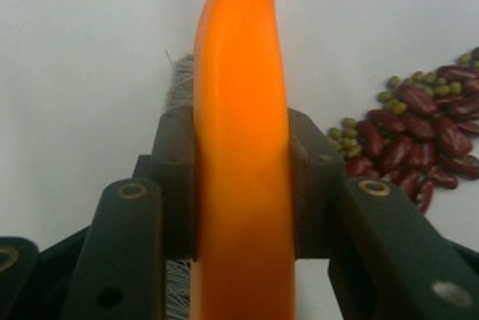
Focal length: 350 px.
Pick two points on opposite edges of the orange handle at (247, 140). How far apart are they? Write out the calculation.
Actual size ≈ 2.3 cm
Edges: (197, 140), (287, 140)
Size in the image = 287 - 197 = 90 px
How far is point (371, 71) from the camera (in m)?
0.15
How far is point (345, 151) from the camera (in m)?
0.14
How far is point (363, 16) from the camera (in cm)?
15.3
